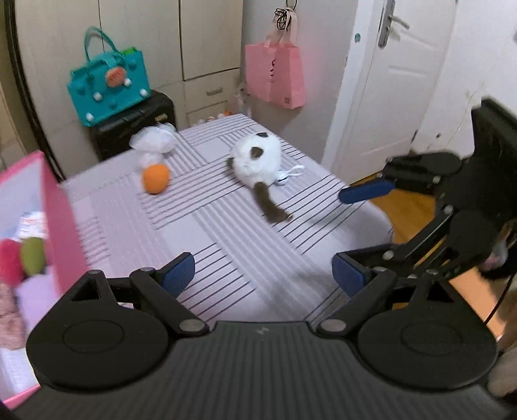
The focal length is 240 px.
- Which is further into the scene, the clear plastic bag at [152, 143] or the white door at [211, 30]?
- the white door
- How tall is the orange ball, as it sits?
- 0.036 meters
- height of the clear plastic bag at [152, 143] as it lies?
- 0.060 meters
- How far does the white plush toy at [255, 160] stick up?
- 0.068 meters
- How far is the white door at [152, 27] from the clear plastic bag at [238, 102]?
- 0.618 meters
